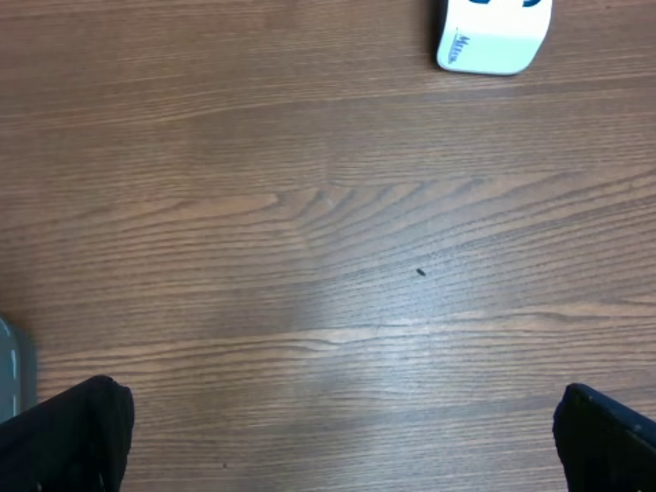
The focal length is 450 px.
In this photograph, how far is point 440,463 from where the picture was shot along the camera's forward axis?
34.3 centimetres

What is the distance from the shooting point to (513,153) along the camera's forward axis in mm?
408

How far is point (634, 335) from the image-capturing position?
0.367 metres

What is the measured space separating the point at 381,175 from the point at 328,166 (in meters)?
0.049

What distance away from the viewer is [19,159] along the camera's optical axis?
1.330 feet

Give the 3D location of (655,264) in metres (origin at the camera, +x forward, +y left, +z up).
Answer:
(0.383, -0.290, -0.016)

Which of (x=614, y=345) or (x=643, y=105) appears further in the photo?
(x=643, y=105)

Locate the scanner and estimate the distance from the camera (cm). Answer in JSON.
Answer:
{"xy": [491, 33], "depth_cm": 38.0}

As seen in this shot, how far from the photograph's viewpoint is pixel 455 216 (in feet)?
1.288

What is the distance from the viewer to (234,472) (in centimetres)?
34.2

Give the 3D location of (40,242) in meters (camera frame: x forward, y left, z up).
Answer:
(0.386, 0.248, 0.003)

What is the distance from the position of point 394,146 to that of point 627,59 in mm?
260

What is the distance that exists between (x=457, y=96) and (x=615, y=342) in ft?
0.856

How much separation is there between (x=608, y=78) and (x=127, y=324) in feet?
1.650

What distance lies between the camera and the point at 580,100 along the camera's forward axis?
0.422 meters

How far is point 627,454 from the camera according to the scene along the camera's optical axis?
0.072 metres

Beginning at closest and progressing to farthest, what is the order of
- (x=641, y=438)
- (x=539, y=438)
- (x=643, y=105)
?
(x=641, y=438)
(x=539, y=438)
(x=643, y=105)

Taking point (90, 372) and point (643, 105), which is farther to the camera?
point (643, 105)
